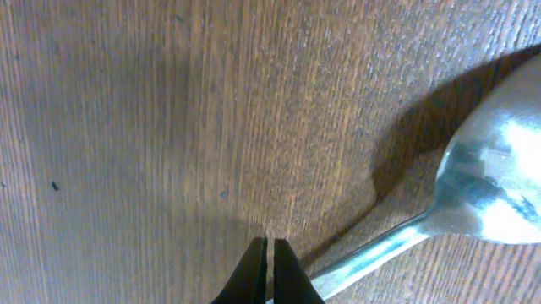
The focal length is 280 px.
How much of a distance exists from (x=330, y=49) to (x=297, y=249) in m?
0.074

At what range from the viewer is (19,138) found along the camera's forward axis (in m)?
0.128

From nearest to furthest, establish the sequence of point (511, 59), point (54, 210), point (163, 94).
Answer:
point (511, 59)
point (163, 94)
point (54, 210)

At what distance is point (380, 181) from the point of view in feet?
0.305

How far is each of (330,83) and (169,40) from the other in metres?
0.060

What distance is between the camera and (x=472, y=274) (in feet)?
0.303

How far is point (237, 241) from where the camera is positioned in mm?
112

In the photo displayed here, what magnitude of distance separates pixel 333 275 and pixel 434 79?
0.075 metres

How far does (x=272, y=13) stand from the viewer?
90 mm

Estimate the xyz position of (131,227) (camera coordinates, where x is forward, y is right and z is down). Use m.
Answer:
(0.124, -0.062, 0.035)

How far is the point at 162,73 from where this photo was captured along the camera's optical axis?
0.104 m

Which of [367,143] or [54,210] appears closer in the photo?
[367,143]

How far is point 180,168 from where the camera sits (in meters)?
0.111

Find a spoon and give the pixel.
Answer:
(490, 170)

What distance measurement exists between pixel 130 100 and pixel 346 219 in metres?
0.095

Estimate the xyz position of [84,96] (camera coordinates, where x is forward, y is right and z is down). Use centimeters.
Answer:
(11.5, -7.8, -2.3)

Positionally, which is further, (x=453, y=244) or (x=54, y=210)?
(x=54, y=210)

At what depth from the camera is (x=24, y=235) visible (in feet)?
0.469
